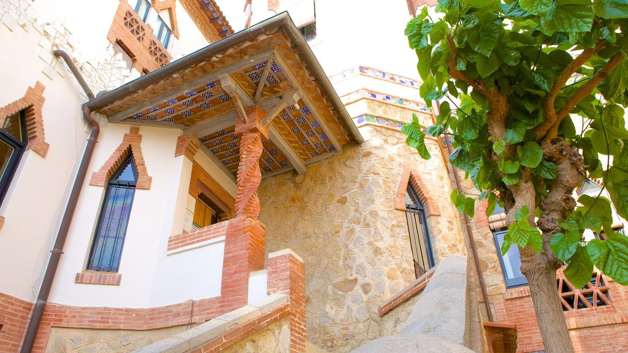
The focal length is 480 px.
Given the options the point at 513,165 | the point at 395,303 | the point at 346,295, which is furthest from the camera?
the point at 346,295

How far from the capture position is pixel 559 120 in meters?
3.62

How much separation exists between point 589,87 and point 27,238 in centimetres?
689

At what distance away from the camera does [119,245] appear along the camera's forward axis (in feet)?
24.8

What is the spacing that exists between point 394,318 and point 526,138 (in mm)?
4291

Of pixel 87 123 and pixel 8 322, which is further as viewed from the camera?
pixel 87 123

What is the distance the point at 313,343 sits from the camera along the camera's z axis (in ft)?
26.9

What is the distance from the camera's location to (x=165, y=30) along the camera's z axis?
1257 centimetres

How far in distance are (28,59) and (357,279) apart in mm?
6395

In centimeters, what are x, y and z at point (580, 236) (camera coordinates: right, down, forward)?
(177, 40, 323)

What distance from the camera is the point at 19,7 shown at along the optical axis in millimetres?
7512

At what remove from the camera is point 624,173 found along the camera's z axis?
11.6 feet

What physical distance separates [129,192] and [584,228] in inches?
269

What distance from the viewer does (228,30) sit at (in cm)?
1491

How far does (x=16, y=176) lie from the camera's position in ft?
22.4

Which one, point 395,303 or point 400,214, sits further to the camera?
point 400,214

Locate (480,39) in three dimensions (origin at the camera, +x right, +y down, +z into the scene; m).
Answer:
(1.16, -0.96, 3.38)

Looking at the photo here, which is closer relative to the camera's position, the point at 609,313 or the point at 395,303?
the point at 395,303

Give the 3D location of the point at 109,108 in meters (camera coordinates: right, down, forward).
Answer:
(-3.42, -1.14, 8.12)

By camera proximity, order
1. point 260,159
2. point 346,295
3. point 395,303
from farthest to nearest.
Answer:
point 260,159, point 346,295, point 395,303

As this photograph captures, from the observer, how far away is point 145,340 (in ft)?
21.9

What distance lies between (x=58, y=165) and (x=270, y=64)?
3.64 m

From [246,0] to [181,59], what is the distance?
37.9ft
